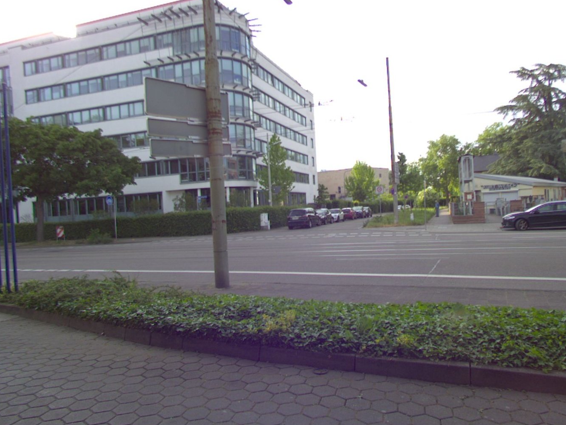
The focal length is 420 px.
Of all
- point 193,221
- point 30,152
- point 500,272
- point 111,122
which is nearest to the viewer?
point 500,272

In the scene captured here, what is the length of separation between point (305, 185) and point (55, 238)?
3900cm

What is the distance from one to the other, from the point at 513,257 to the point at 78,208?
1819 inches

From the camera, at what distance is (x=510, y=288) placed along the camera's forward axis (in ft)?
27.0

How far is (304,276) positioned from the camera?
36.6 ft

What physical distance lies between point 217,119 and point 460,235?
16.1m

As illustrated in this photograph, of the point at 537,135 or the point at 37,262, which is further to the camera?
the point at 537,135

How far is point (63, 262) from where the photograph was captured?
19.0 meters

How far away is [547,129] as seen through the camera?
7074cm

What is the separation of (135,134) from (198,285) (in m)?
37.8

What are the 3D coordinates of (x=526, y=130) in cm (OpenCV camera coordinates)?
(4082, -1330, 6850)

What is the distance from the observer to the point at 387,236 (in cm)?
2313

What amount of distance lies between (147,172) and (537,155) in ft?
196

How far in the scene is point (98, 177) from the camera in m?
31.7

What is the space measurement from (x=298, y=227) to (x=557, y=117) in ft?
197

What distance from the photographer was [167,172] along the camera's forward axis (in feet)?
143

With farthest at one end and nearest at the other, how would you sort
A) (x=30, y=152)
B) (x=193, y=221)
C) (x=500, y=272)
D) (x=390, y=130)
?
(x=30, y=152), (x=193, y=221), (x=390, y=130), (x=500, y=272)

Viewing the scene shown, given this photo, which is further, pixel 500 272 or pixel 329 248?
pixel 329 248

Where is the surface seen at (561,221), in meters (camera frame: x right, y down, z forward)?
(14.79, 0.47, 21.67)

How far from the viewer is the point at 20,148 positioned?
30.5 meters

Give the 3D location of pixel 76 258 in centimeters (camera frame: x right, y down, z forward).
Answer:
(-1002, 217, 2116)

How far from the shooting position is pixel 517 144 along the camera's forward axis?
234 feet

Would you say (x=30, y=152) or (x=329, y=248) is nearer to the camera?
(x=329, y=248)
